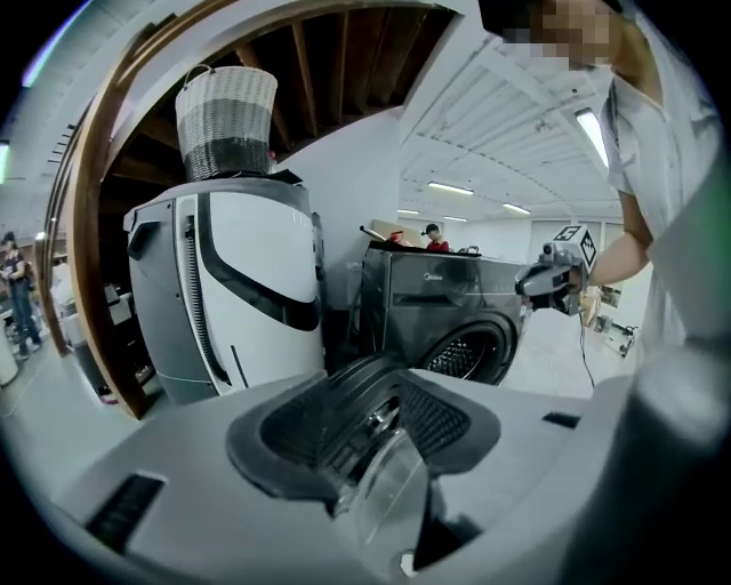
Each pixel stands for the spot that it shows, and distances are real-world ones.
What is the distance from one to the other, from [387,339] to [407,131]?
258.4 cm

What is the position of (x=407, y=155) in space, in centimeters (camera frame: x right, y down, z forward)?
(83.8, -261.1, 280.1)

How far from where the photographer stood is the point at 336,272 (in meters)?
1.796

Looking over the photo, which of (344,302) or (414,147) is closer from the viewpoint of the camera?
(344,302)

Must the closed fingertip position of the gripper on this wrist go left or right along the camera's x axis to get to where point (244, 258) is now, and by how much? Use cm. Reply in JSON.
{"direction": "left", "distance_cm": 32.2}

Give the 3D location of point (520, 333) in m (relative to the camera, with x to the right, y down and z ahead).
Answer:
(0.576, 0.159, 0.498)

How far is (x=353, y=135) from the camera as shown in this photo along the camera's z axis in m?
1.452

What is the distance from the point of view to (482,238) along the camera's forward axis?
20.067 feet

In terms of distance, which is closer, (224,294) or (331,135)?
(224,294)

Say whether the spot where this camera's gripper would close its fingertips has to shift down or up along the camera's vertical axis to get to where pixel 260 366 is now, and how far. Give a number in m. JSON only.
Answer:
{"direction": "down", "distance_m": 0.181}

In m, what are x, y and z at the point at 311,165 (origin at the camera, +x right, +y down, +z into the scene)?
(-0.525, -1.247, 1.458)

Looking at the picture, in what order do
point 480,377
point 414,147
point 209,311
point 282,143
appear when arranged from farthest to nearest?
point 414,147
point 282,143
point 480,377
point 209,311

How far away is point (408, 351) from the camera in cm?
44.9

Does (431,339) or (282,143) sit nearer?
(431,339)

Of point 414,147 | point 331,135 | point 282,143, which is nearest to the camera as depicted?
point 282,143

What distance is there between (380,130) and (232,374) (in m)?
2.382

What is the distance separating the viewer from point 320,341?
64.8 centimetres

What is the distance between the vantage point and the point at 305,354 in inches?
21.54

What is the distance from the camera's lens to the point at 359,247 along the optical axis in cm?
183.6

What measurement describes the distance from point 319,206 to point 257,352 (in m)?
1.569

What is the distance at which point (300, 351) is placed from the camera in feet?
1.738

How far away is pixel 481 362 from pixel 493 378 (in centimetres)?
8.8

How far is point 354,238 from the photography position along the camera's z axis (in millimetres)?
1800

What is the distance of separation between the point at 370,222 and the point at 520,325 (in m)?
1.654

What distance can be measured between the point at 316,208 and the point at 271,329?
1.508 metres

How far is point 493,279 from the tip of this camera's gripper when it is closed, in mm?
484

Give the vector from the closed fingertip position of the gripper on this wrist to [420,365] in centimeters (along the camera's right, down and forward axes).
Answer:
(15.8, 16.6, 35.7)
